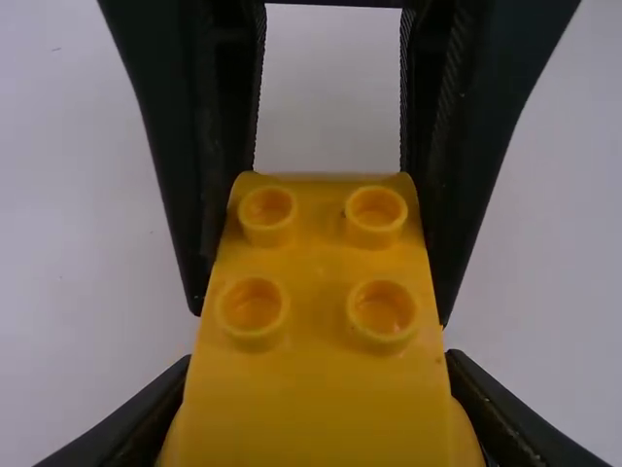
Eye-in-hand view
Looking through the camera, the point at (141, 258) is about 12.8 cm away.
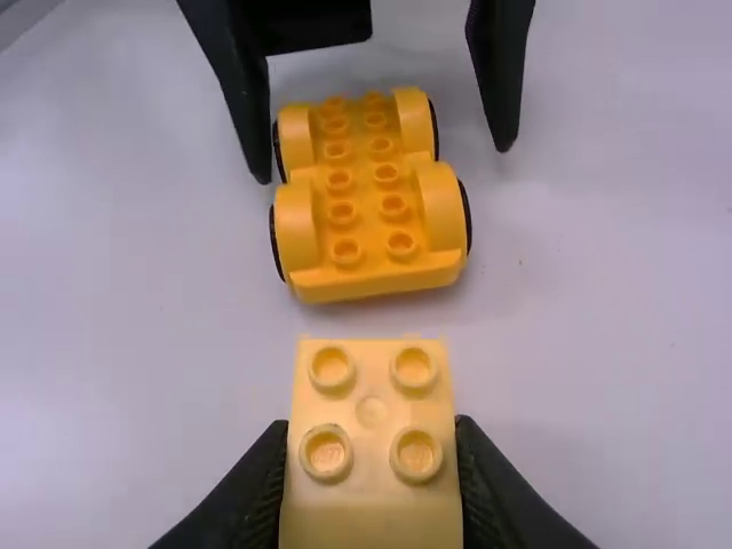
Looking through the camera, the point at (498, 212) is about 16.7 cm away.
